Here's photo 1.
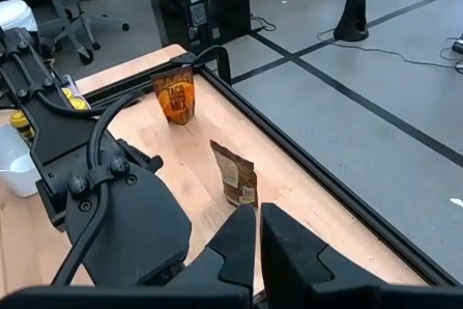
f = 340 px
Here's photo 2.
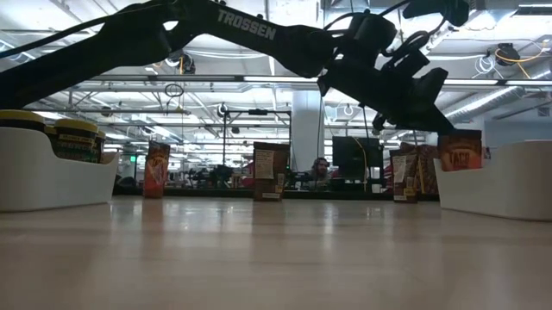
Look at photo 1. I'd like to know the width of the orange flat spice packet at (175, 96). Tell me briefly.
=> Just about 71 mm.
